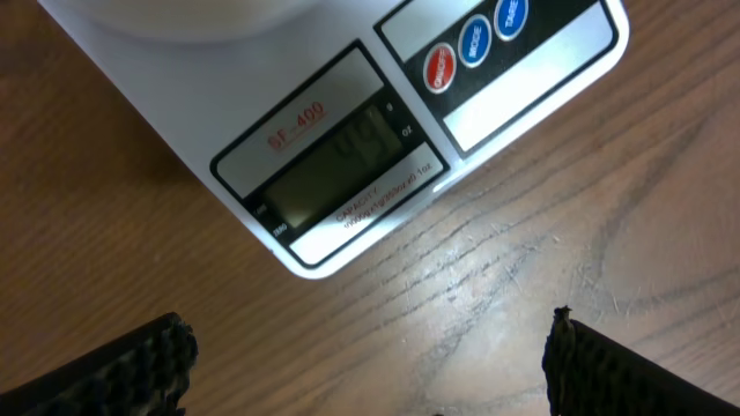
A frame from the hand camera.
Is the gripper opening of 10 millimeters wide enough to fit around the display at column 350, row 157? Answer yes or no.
no

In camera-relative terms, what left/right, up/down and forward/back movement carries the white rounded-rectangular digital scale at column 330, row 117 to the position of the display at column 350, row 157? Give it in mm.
right by 7, down by 13, forward by 6

